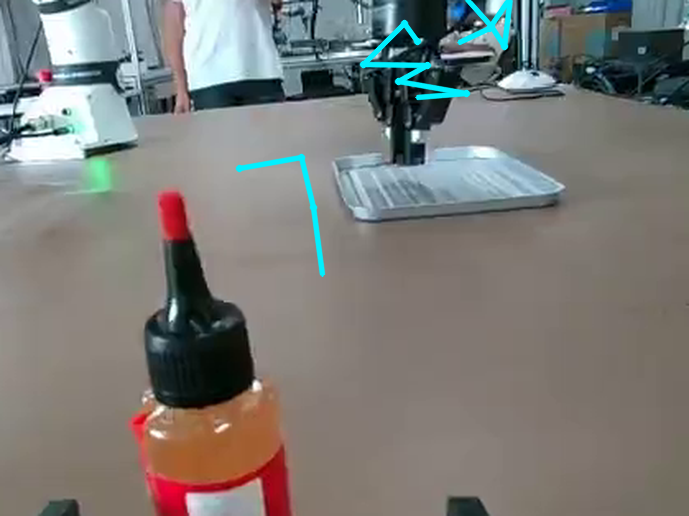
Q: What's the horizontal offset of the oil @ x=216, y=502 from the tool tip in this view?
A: 0.01 m to the left
